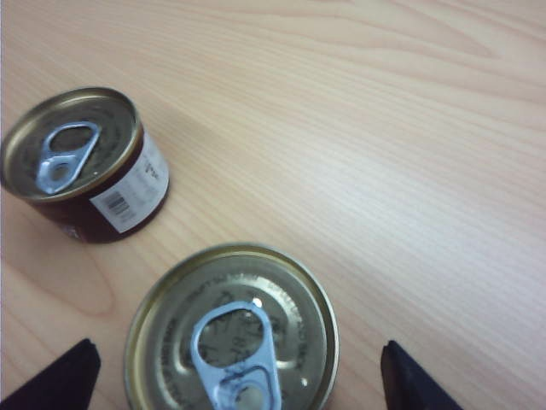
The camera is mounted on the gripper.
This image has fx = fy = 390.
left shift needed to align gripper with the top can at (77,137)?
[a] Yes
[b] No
[a] Yes

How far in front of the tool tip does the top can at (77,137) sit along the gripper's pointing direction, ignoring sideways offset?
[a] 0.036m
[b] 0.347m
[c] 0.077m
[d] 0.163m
[c] 0.077m

